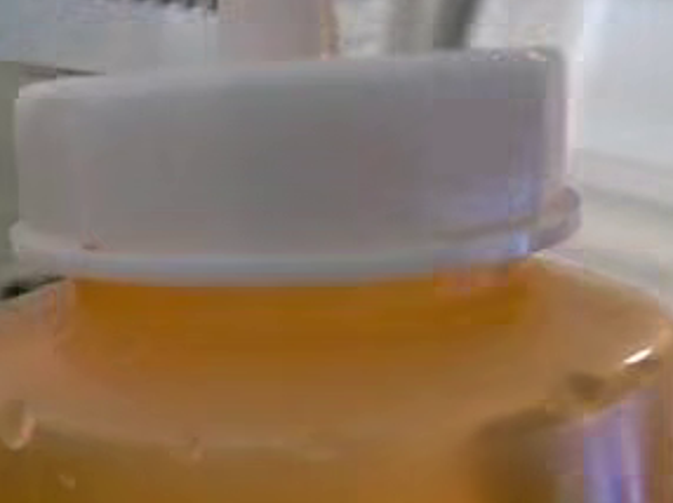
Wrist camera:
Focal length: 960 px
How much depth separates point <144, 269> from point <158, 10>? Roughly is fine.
Roughly 50 cm.

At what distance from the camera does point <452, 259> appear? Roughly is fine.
Roughly 6 cm.

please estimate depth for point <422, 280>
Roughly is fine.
Roughly 6 cm.

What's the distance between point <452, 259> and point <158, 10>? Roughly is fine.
Roughly 53 cm.

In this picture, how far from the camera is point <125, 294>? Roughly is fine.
Roughly 6 cm.

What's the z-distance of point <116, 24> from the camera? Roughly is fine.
Roughly 56 cm.

